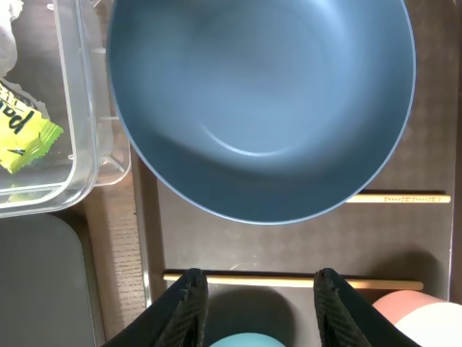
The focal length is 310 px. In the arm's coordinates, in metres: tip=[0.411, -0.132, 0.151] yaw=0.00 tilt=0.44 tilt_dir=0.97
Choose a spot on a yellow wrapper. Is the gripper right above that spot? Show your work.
Yellow wrapper: at (1, 121)
Where the gripper would land: (213, 211)
Error right in the picture ≈ -0.120 m
Error up in the picture ≈ 0.054 m
Picture right, in the arm's axes = (cos(yaw), sin(yaw)) = (cos(0.00), sin(0.00)) = (1.000, 0.000)
Picture up, in the arm's axes = (-sin(yaw), cos(yaw)) = (0.000, 1.000)
Move = error right * picture right + error up * picture up = -0.120 * (1.000, 0.000) + 0.054 * (0.000, 1.000) = (-0.120, 0.054) m
Goal = tip + move = (0.411, -0.132) + (-0.120, 0.054) = (0.291, -0.078) m
Distance to move = sqrt((-0.120)^2 + 0.054^2) = 0.132 m
Lined up (within 0.02 m)? 0.132 >= 0.02, so no
